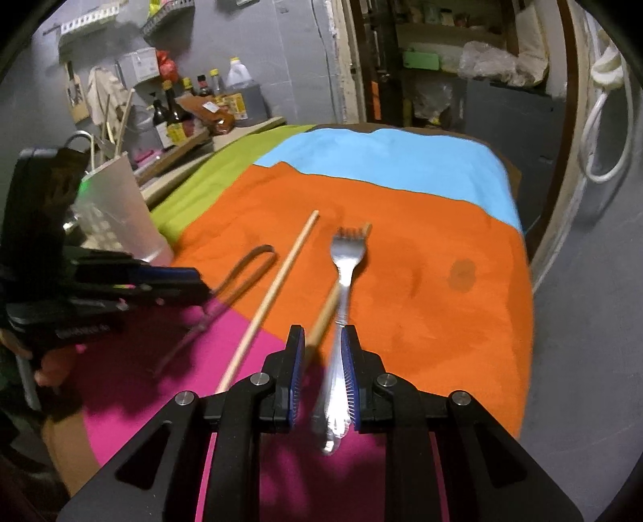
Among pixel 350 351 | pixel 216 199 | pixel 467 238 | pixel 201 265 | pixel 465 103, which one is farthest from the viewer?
pixel 465 103

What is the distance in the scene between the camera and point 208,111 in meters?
0.615

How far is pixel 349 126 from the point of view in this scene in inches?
16.48

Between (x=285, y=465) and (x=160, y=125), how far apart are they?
101.0 cm

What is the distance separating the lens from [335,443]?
3.97 inches

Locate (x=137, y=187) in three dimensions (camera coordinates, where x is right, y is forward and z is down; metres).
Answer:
(-0.182, 0.188, -0.081)

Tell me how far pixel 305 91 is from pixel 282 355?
2.537 ft

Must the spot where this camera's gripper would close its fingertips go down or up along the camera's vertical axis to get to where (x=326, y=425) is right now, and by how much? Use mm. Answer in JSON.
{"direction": "down", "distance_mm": 44}

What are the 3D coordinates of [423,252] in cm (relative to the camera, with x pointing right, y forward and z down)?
(8.2, 18.1, -1.2)

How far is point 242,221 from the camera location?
0.252 m

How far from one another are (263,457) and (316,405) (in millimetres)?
42

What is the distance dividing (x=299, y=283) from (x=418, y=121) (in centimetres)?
185.0

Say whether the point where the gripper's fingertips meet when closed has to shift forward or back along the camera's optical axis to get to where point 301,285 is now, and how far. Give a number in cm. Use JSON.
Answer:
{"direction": "forward", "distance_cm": 5.1}

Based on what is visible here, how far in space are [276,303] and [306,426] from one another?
0.286 feet

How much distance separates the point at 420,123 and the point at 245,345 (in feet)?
6.130

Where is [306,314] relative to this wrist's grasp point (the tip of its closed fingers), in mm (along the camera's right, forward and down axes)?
(-9, 33, -6)

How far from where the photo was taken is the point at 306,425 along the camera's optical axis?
0.110 metres

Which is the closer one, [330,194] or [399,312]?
[399,312]

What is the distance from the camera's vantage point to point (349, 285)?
0.169m

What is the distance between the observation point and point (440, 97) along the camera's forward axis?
1.279 metres

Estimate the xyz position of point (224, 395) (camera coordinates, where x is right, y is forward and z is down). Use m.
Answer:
(-0.032, 0.072, 0.043)

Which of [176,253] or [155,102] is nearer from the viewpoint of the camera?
[176,253]

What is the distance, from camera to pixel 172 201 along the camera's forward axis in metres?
0.344

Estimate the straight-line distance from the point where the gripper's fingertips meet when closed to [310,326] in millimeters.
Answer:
26

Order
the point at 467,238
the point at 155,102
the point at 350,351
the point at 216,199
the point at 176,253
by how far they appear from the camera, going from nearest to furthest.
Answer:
the point at 350,351 < the point at 467,238 < the point at 176,253 < the point at 216,199 < the point at 155,102

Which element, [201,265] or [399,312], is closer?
[399,312]

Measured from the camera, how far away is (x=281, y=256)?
0.205 meters
